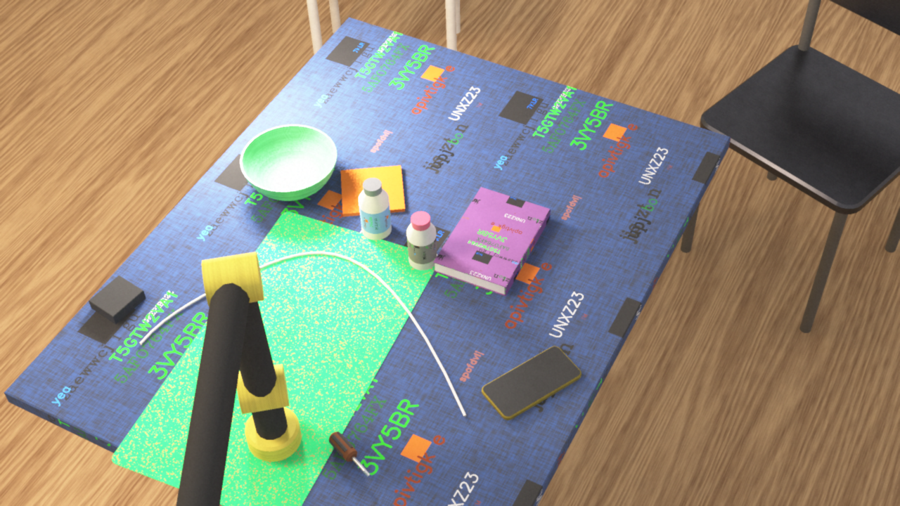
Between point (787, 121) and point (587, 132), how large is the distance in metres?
0.913

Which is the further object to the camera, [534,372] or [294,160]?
[294,160]

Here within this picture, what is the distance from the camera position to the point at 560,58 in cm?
375.7

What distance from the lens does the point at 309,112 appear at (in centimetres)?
220.4

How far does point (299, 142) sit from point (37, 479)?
3.986 ft

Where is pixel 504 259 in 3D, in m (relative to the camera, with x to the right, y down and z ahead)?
(0.086, 0.011, 1.924)

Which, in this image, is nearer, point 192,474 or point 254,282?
point 192,474

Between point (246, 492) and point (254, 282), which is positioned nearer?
point (254, 282)

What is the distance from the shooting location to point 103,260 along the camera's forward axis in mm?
3247

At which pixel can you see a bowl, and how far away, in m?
(289,161), 2.108 m

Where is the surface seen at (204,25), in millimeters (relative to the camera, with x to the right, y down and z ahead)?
(-793, -734, 3911)

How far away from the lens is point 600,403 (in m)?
2.903

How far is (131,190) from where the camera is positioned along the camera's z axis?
11.219ft

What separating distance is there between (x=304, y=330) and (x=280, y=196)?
0.256 m

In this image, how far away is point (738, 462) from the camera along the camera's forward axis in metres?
2.784

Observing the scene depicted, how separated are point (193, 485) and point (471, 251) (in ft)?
2.584

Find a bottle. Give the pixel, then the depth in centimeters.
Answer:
[421,242], 189.3 centimeters

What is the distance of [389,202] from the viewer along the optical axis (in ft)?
6.683

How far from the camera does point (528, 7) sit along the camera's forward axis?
3.932 m
